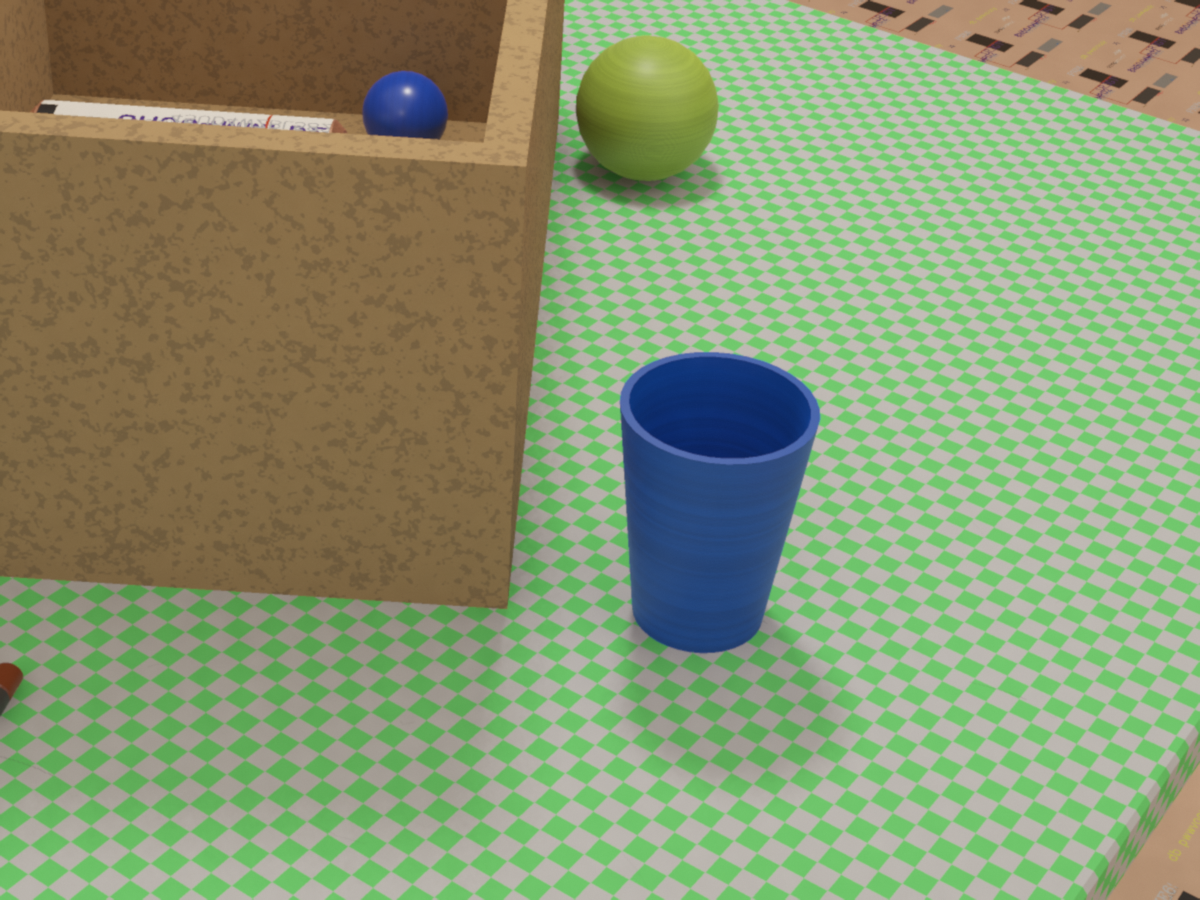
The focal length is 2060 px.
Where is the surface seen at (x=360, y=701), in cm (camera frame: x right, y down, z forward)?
(-7.7, 8.1, 66.8)

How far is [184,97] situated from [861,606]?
466 millimetres

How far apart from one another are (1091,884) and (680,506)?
0.558ft

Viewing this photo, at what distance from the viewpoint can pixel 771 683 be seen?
687 millimetres

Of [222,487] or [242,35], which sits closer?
[222,487]

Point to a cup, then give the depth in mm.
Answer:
[709,504], 652 mm

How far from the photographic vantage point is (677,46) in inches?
37.25

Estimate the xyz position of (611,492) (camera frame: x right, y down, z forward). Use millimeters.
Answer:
(4, 16, 769)

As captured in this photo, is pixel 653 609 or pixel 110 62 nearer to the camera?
pixel 653 609

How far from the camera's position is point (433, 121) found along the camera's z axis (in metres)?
0.953

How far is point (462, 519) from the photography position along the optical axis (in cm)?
68.9

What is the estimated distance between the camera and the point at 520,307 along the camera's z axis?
0.644 m

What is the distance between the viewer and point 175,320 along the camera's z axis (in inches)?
25.48

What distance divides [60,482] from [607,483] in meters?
0.202

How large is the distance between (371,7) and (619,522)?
1.125 feet

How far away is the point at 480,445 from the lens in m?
0.671

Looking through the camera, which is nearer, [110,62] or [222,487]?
[222,487]

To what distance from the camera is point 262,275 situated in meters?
0.637
